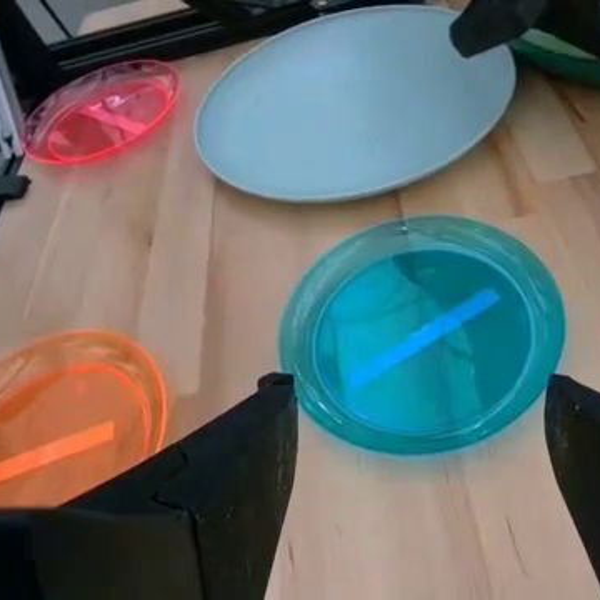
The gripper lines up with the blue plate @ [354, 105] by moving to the left.
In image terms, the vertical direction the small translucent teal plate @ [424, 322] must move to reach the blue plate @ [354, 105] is up.
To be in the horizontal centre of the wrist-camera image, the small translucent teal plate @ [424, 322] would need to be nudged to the left.
